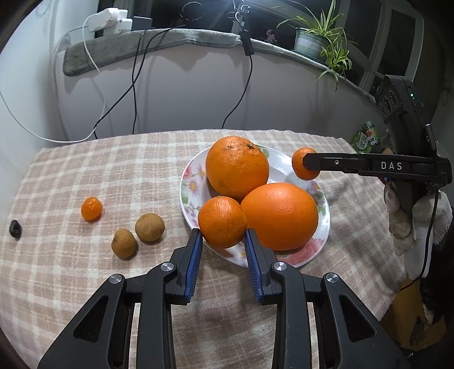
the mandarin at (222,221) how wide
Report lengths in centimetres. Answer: Something like 3.0 centimetres.
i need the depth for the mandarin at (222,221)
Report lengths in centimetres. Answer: Around 10.5 centimetres.
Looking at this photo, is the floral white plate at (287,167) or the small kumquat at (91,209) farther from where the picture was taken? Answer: the floral white plate
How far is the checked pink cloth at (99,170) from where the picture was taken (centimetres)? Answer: 20.6 centimetres, roughly.
